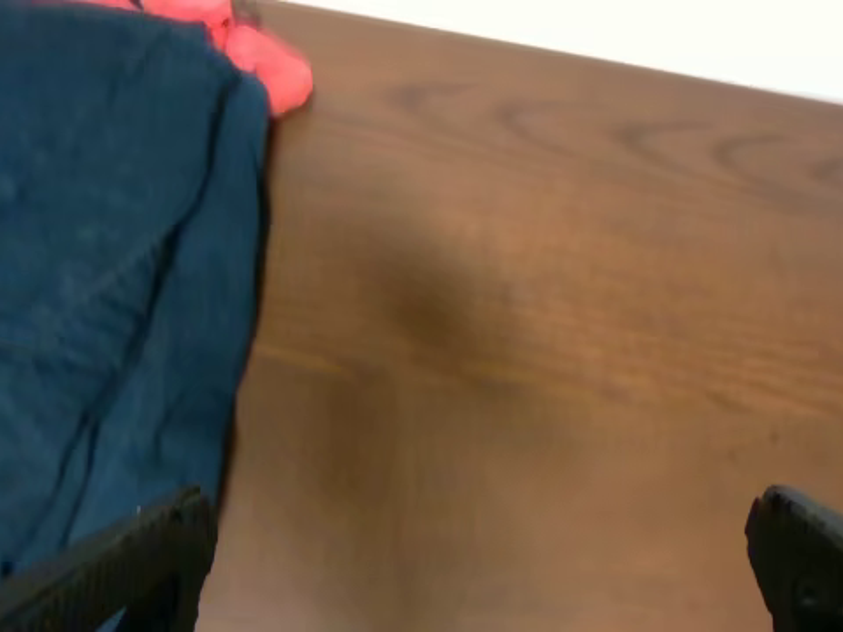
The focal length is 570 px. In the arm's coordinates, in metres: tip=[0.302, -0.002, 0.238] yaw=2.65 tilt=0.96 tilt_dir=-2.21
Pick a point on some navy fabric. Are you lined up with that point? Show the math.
Navy fabric: pixel (92, 120)
Where the gripper would land if it went straight down: (389, 589)
Error right in the image ≈ -0.207 m
Error up in the image ≈ 0.255 m
Image right, in the arm's axes = (cos(yaw), sin(yaw)) = (cos(2.65), sin(2.65)) = (-0.882, 0.472)
Image up, in the arm's axes = (-sin(yaw), cos(yaw)) = (-0.472, -0.882)
Move = error right × image right + error up × image up = -0.207 × (-0.882, 0.472) + 0.255 × (-0.472, -0.882) = (0.062, -0.323) m
New position = tip + move = (0.302, -0.002) + (0.062, -0.323) = (0.364, -0.325) m
Length of the move = √(0.062² + (-0.323)²) = 0.329 m
Lined up (within 0.02 m)? 0.329 ≥ 0.02, so no
